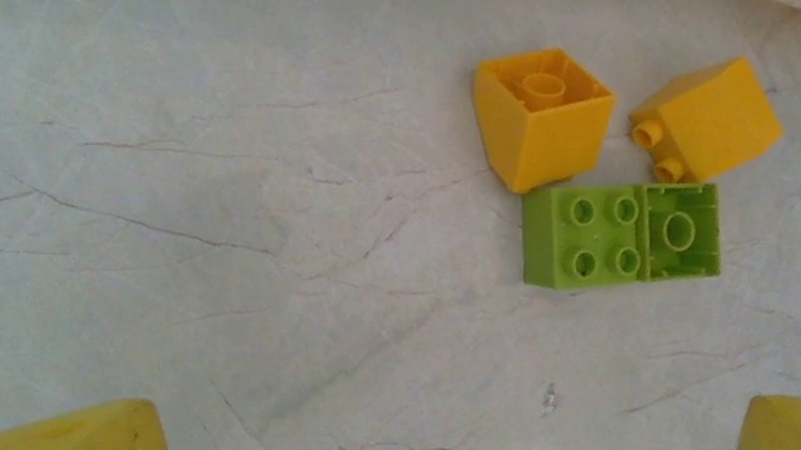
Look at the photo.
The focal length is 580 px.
> If I exchange the positions of the tipped yellow brick seen at column 705, row 119 and the hollow-side-up yellow brick seen at column 545, row 119, which way does the tipped yellow brick seen at column 705, row 119 travel in this photo, left or right?
a: left
b: right
a
> If the wrist rolled 180 degrees so the camera is upside down, would the tipped yellow brick seen at column 705, row 119 show up to the right or left of the hollow-side-up yellow brick seen at column 545, row 119?
a: left
b: right
a
